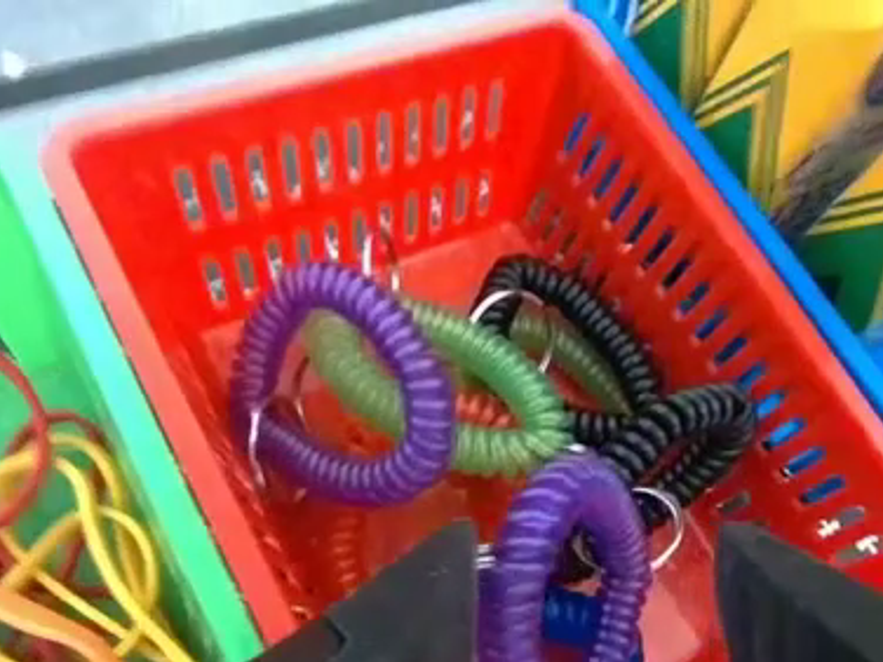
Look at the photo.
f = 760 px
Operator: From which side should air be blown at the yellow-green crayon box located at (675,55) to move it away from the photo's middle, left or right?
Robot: Left.
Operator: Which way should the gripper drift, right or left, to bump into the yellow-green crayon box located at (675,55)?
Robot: Right.
